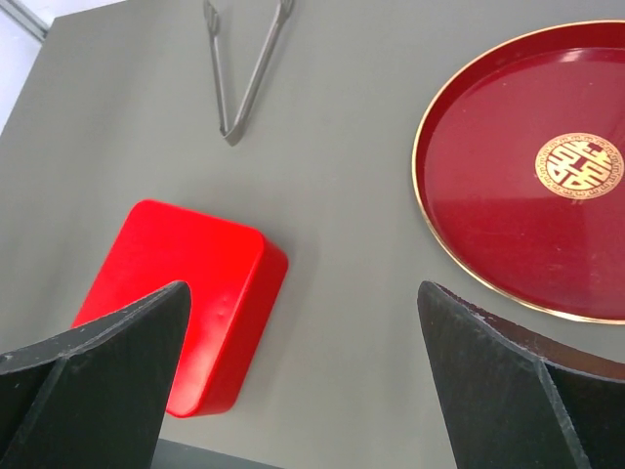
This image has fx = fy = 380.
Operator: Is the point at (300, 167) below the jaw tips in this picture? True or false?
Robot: false
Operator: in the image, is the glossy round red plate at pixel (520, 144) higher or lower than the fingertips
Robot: higher
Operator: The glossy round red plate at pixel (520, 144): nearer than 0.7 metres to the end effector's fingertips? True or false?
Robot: true
